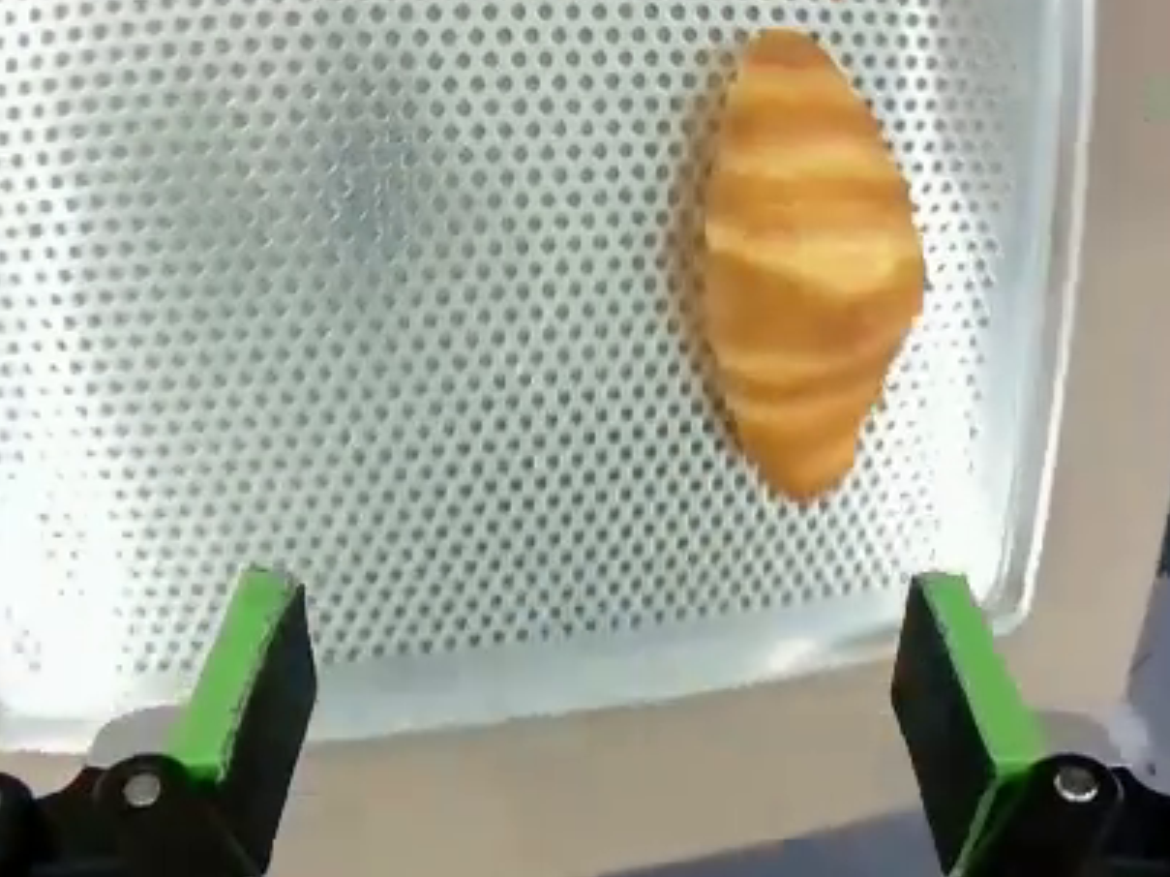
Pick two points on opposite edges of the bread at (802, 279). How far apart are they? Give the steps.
Real span ≈ 13.7 cm
Endpoints: (785, 493), (822, 48)
Span in pixels = √((822 - 785)² + (493 - 48)²) = 447 px
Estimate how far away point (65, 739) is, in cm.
30.4
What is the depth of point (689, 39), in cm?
31.5
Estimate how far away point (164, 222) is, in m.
0.289
